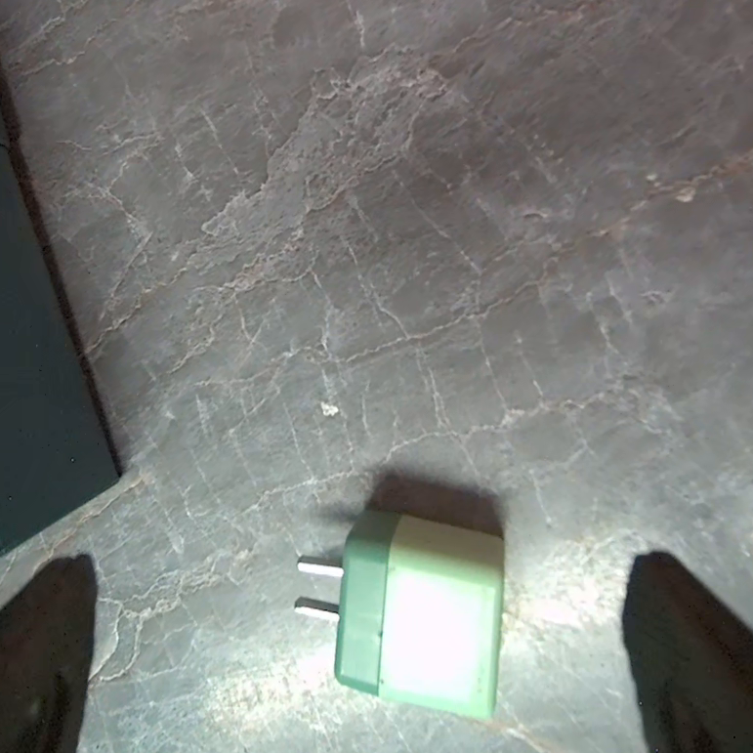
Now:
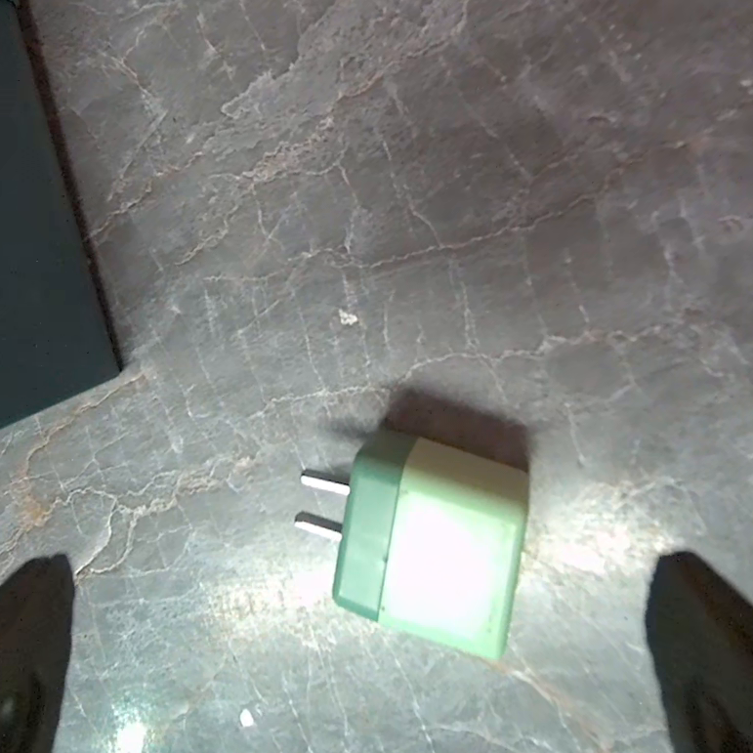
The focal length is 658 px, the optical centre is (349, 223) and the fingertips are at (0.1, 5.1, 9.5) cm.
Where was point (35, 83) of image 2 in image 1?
[28, 215]
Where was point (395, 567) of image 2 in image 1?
[389, 641]
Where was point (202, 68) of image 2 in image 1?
[182, 193]
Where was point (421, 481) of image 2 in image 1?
[407, 556]
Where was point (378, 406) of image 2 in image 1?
[363, 489]
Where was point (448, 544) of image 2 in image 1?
[436, 613]
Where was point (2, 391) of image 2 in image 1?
[11, 501]
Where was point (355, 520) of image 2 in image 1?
[349, 599]
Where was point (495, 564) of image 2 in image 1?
[480, 627]
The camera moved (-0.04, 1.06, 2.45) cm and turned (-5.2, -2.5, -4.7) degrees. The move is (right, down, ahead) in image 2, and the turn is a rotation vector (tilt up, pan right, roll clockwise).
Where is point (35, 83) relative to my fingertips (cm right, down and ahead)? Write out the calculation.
Match in image 1: (28, 215)
Lens distortion: small, but non-square pixels can throw off triangulation
Depth by eye: about 22.5 cm
Right of the camera: about -10.7 cm
Down from the camera: about -4.5 cm
From the fingertips = (right, down, depth) - fingertips = (-10.7, -4.5, 22.5) - (0.1, 5.1, 9.5) = (-10.8, -9.6, 13.0) cm
Between the fingers? no
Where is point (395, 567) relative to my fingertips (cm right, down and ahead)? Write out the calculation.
Match in image 1: (389, 641)
Lens distortion: small, but non-square pixels can throw off triangulation
Depth by eye: about 16.8 cm
Right of the camera: about 1.2 cm
Down from the camera: about 8.2 cm
From the fingertips = (right, down, depth) - fingertips = (1.2, 8.2, 16.8) - (0.1, 5.1, 9.5) = (1.1, 3.1, 7.3) cm
Between the fingers? no
